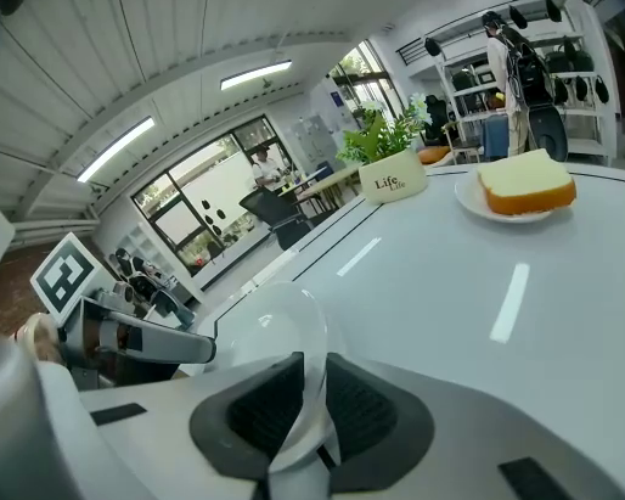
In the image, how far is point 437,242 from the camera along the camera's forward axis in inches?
6.95

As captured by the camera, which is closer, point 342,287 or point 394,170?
point 342,287

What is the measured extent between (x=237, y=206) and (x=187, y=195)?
1119mm

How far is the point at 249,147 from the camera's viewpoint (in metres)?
3.889

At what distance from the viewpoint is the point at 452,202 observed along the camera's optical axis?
21.8cm

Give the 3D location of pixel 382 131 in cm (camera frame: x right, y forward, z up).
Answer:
(12.1, 28.4, 20.9)

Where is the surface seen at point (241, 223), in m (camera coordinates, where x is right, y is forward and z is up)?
(-1.630, 4.060, 0.627)

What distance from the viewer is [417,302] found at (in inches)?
5.30

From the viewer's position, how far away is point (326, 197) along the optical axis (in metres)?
1.750

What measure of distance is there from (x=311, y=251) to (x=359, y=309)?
0.579 ft

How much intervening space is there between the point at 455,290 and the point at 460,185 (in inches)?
7.22

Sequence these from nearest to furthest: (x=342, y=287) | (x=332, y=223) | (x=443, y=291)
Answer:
(x=443, y=291)
(x=342, y=287)
(x=332, y=223)

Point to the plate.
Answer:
(276,315)

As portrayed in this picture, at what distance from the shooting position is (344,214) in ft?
1.290

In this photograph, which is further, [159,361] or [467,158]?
[467,158]

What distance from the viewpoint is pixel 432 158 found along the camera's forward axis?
208.9 cm

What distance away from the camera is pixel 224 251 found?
385.0 centimetres

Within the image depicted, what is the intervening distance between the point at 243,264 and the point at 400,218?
397.6cm
